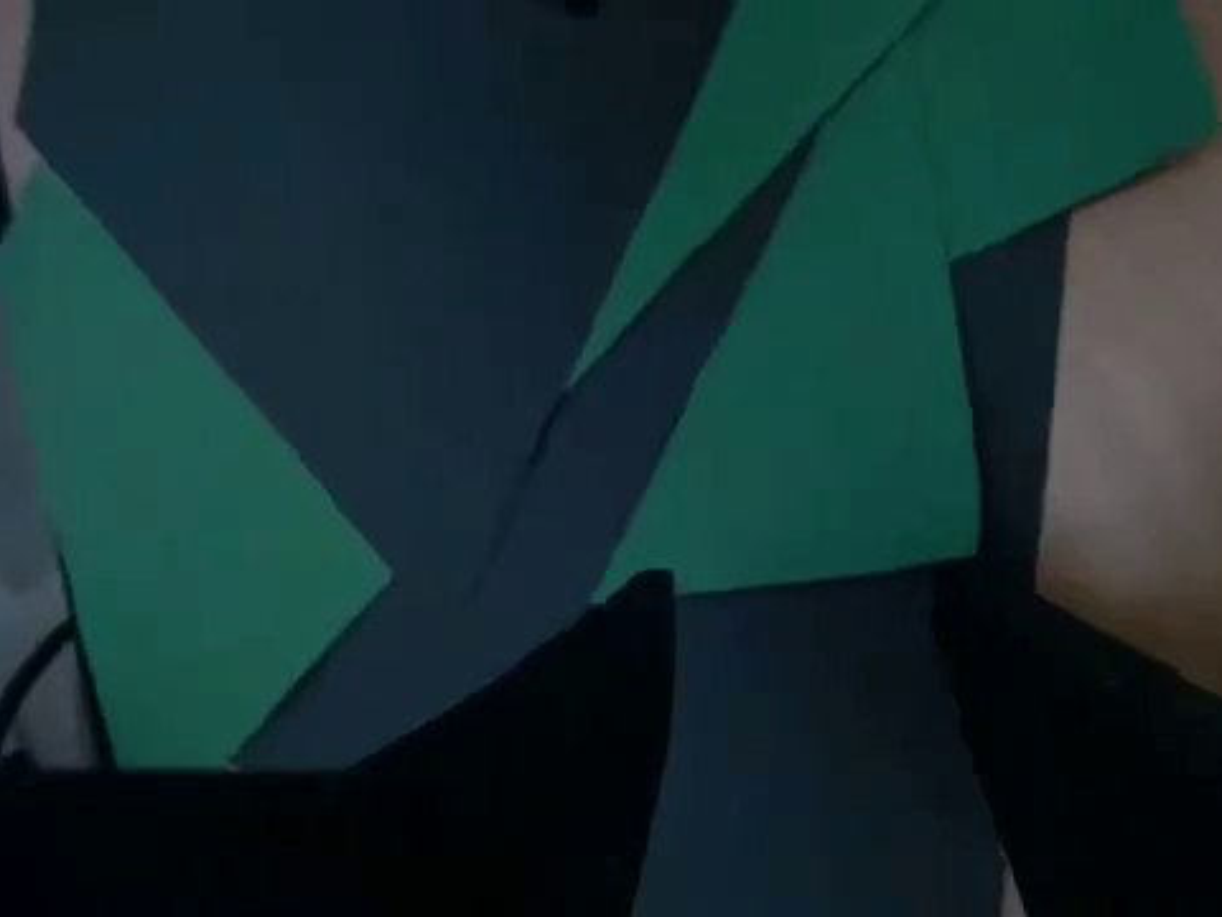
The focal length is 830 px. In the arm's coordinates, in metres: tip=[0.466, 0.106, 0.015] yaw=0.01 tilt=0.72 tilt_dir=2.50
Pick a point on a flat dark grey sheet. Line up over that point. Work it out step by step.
Flat dark grey sheet: at (803, 762)
Going straight down, the gripper lands at: (853, 593)
Offset right in the image ≈ -0.009 m
Offset up in the image ≈ -0.027 m
Image right, in the arm's axes = (cos(yaw), sin(yaw)) = (cos(0.01), sin(0.01)) = (1.000, 0.010)
Image up, in the arm's axes = (-sin(yaw), cos(yaw)) = (-0.010, 1.000)
Move = offset right × image right + offset up × image up = -0.009 × (1.000, 0.010) + (-0.027) × (-0.010, 1.000) = (-0.009, -0.027) m
New position = tip + move = (0.466, 0.106) + (-0.009, -0.027) = (0.457, 0.079) m
Distance to move = √((-0.009)² + (-0.027)²) = 0.028 m
Already lined up (within 0.02 m)? 0.028 ≥ 0.02, so no
